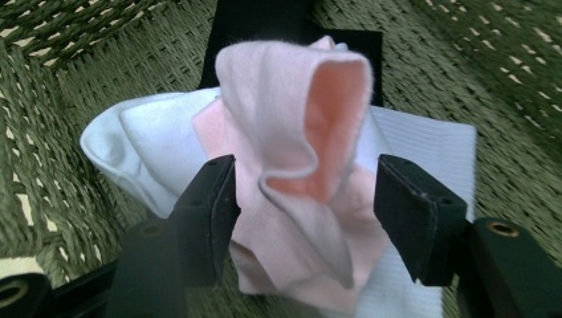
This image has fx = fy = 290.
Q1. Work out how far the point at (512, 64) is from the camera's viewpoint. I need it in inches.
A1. 6.6 inches.

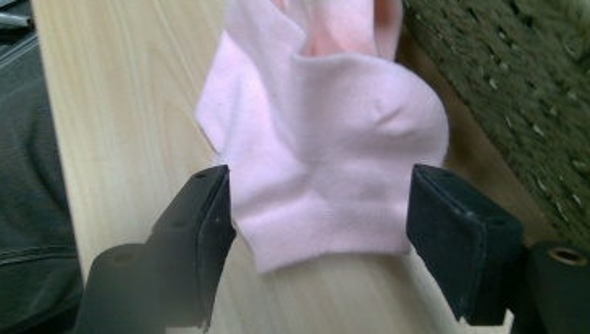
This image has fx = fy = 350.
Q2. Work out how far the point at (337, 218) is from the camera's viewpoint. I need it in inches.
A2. 5.5 inches.

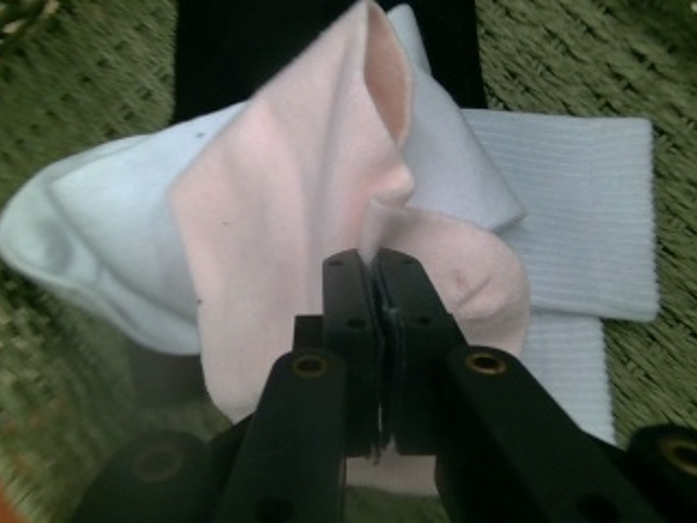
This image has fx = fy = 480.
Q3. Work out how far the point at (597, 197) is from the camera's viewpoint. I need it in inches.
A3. 6.4 inches.

